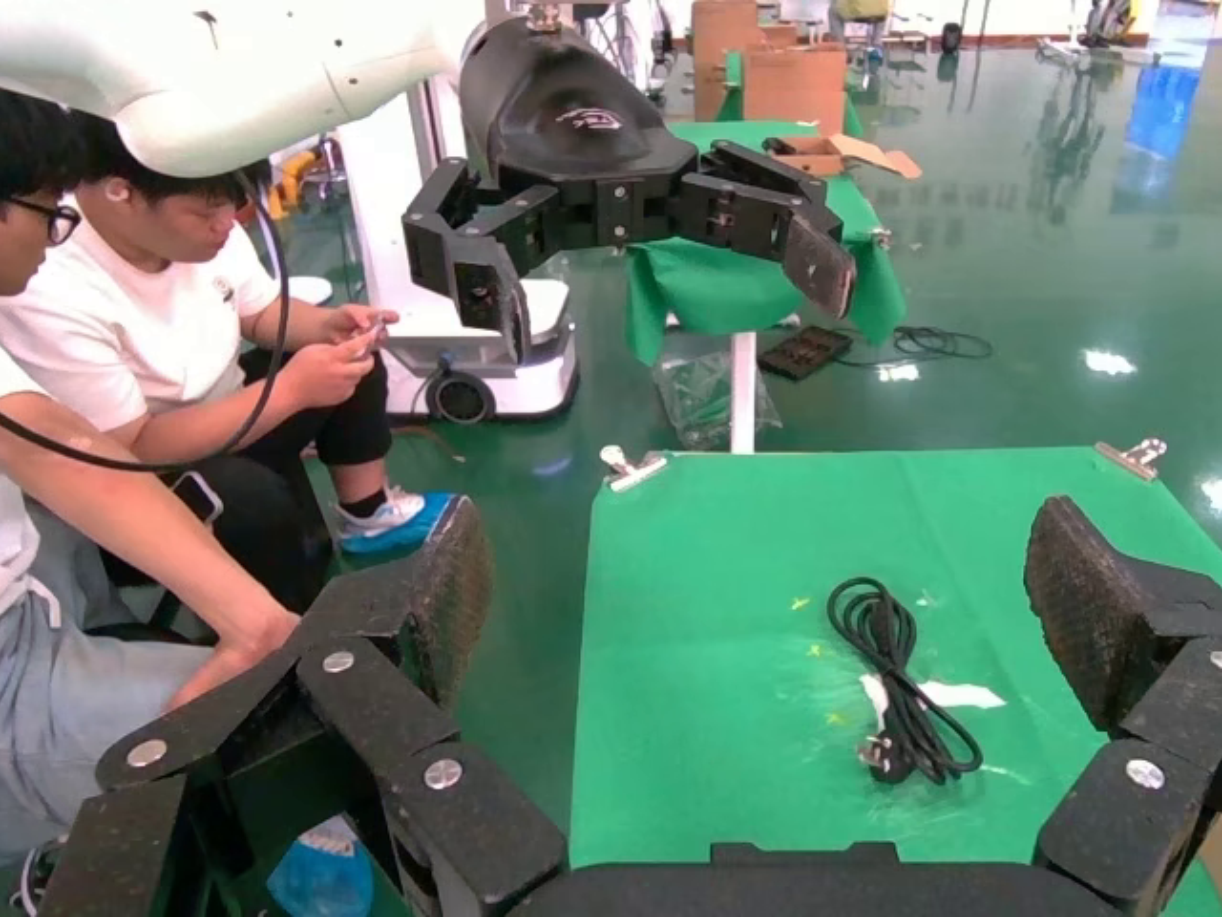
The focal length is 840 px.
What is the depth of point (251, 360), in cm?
145.1
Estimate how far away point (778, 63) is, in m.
2.865
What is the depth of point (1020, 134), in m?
4.376
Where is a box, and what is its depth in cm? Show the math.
Pixel: (793, 75)
Edge pixels: (745, 88), (844, 88)
Apparent size = 844 − 745 = 99 px
Real size ≈ 34.8 cm
Depth = focal length × real size / apparent size = 840 × 34.8 / 99 = 295.3 cm
